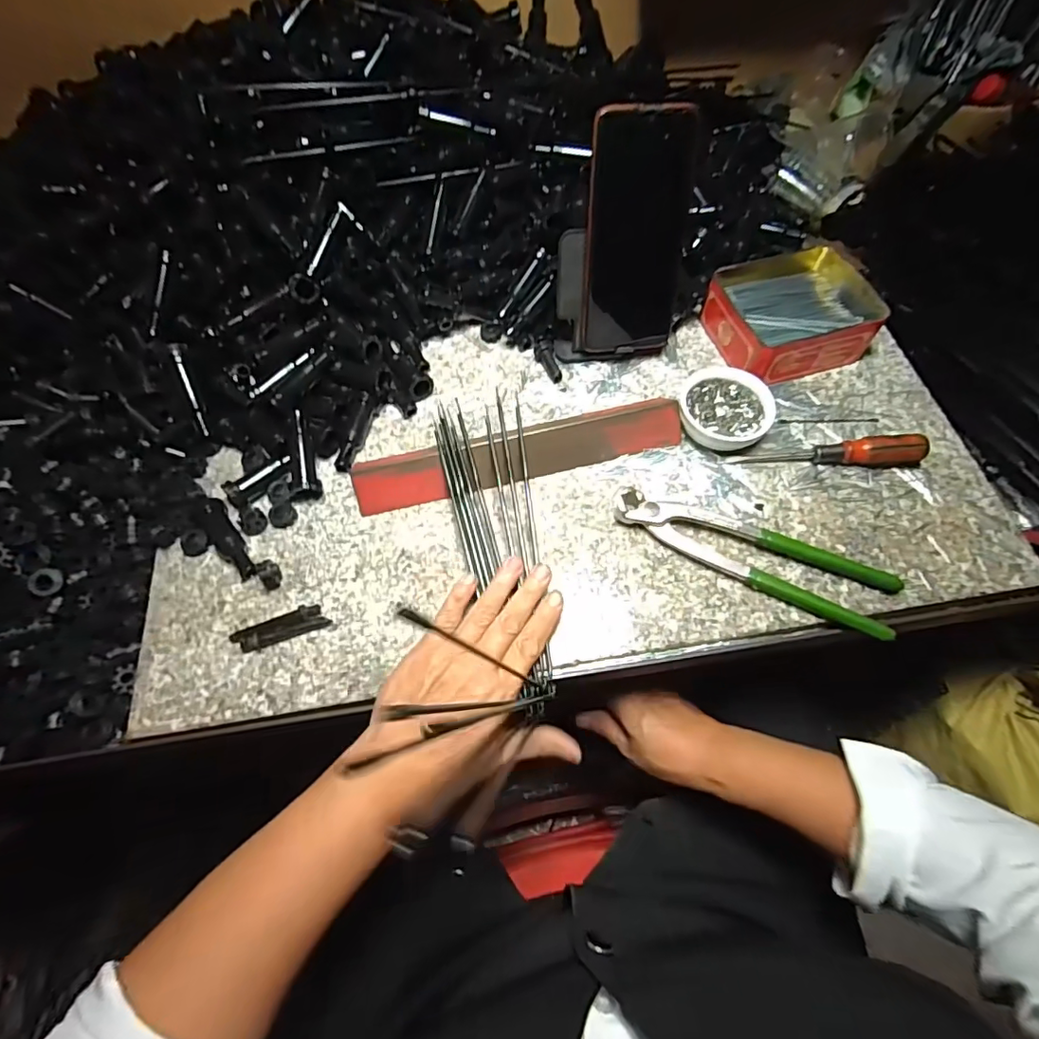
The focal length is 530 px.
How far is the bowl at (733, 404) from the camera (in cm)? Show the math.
Edges: (679, 410), (776, 410)
Actual size across the view ≈ 7.8 cm
Size in the image = 776 − 679 = 97 px
Depth = focal length × actual size / size in the image = 530 × 7.8 / 97 = 42.6 cm
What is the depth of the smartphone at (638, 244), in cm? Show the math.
Edges: (650, 103), (627, 353)
Actual size across the view ≈ 19.4 cm
Size in the image = √((650 − 627)² + (353 − 103)²) = 251 px
Depth = focal length × actual size / size in the image = 530 × 19.4 / 251 = 41.0 cm
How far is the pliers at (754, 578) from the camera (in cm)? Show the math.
Edges: (621, 493), (898, 593)
Actual size across the view ≈ 21.0 cm
Size in the image = √((898 − 621)² + (593 − 493)²) = 294 px
Depth = focal length × actual size / size in the image = 530 × 21.0 / 294 = 37.9 cm
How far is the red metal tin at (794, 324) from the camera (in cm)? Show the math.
Edges: (707, 336), (878, 294)
Actual size across the view ≈ 15.4 cm
Size in the image = √((878 − 707)² + (336 − 294)²) = 176 px
Depth = focal length × actual size / size in the image = 530 × 15.4 / 176 = 46.4 cm
